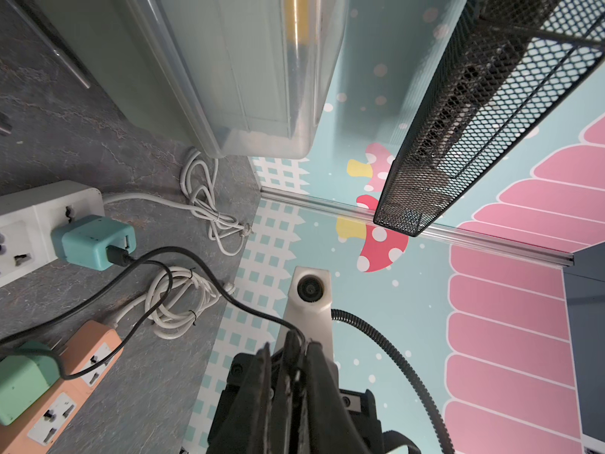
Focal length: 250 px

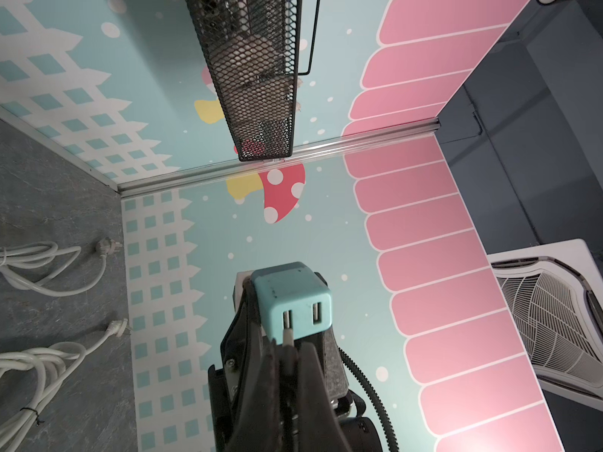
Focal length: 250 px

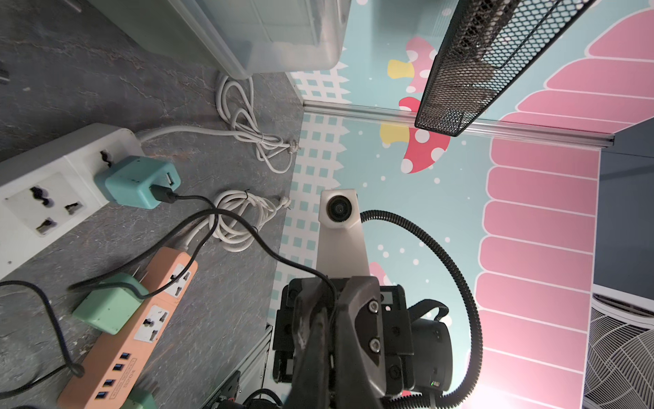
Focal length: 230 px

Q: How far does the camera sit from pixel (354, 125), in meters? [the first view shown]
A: 0.545
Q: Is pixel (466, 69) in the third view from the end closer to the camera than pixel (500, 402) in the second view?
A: yes
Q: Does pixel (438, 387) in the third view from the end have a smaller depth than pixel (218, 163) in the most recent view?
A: no
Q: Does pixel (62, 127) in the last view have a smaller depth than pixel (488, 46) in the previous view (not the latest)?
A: yes
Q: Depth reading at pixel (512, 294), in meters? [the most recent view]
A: 0.689
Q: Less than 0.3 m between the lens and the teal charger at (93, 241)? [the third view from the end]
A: yes
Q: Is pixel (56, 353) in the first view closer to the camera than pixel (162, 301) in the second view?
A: yes
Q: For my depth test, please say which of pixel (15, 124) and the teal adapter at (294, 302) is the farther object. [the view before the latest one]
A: pixel (15, 124)
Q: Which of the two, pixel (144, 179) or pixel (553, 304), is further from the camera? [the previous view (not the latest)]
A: pixel (553, 304)
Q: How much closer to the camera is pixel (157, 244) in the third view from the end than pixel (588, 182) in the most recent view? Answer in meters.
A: 0.305
